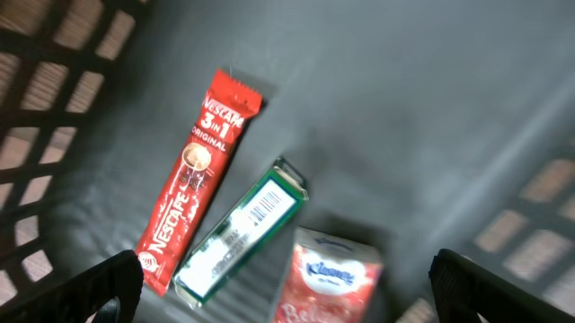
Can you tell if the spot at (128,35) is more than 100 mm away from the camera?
Yes
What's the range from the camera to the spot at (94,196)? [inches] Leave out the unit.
7.9
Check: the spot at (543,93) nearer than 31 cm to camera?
Yes
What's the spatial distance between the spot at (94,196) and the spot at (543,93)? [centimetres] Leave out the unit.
28.8
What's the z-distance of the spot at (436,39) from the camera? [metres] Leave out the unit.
0.167
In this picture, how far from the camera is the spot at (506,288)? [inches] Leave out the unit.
2.6
